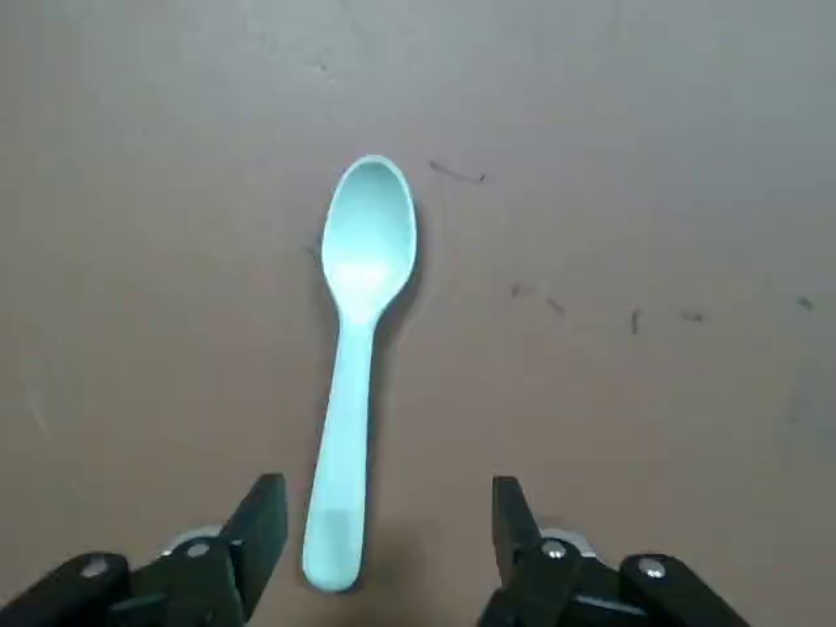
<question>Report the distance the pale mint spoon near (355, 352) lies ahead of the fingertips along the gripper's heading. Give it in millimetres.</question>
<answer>24mm</answer>
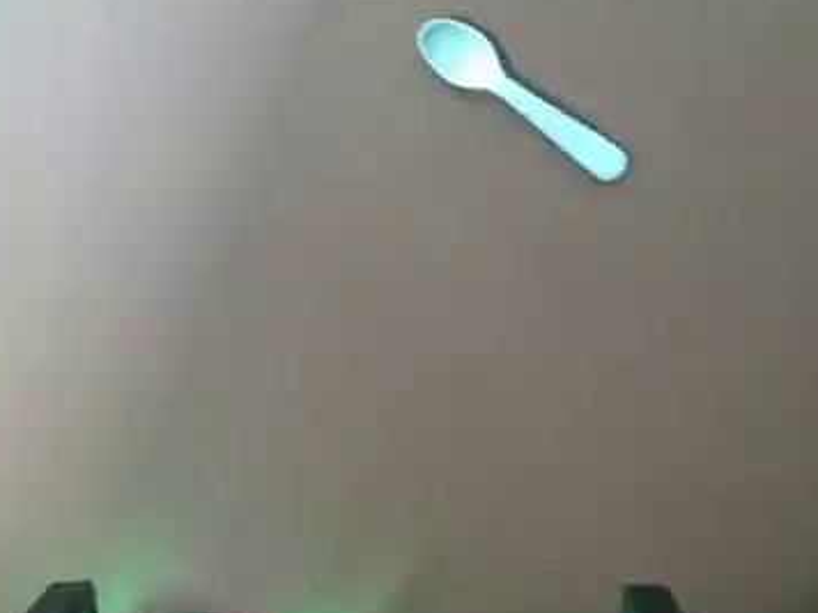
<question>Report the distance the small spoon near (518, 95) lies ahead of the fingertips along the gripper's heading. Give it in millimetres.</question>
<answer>395mm</answer>
